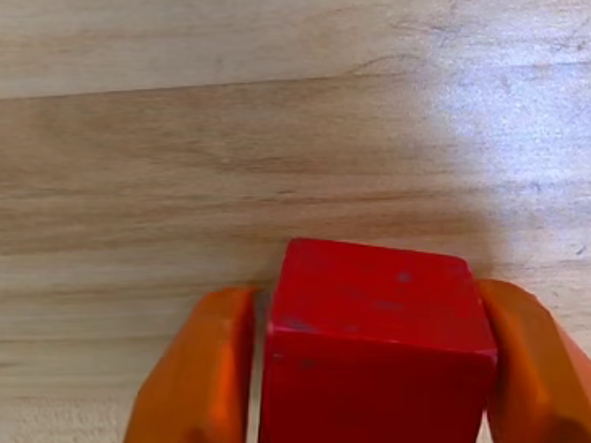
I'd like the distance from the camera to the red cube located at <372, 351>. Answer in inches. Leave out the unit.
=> 4.3
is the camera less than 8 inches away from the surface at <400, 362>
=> Yep
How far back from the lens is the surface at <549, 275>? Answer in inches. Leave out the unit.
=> 5.6
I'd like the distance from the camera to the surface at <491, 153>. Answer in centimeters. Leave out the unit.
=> 13.4
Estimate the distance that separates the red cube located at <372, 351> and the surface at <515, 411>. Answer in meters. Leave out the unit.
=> 0.027
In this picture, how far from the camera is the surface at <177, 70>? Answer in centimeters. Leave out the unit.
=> 13.4
